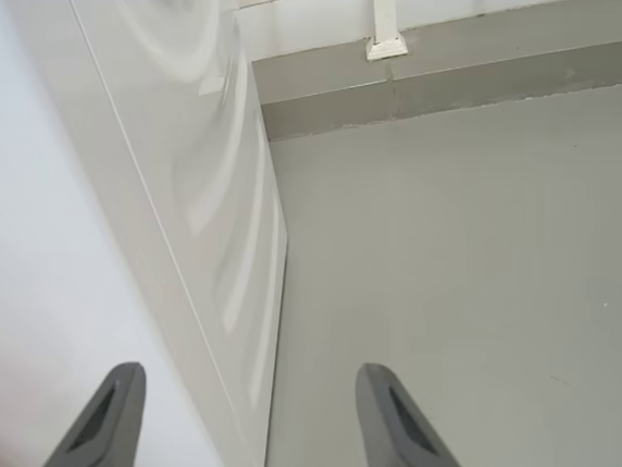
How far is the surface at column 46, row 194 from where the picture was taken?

approx. 22.5 cm

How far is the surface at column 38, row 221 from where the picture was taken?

approx. 23.4 cm

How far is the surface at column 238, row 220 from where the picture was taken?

approx. 48.7 cm

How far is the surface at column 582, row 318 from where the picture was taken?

approx. 58.3 cm

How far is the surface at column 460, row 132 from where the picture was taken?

approx. 94.8 cm

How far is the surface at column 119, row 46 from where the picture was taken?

approx. 26.7 cm

